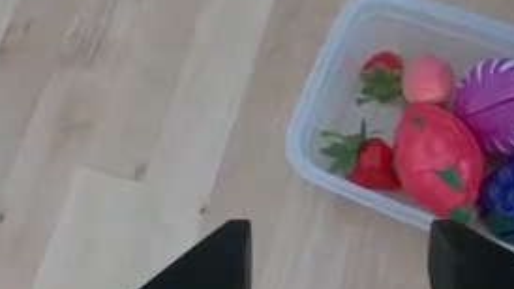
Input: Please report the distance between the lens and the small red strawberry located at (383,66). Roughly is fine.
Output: It's roughly 38 cm from the lens.
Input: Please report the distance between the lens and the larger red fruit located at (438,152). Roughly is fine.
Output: It's roughly 32 cm from the lens.
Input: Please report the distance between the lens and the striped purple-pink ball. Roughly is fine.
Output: It's roughly 33 cm from the lens.
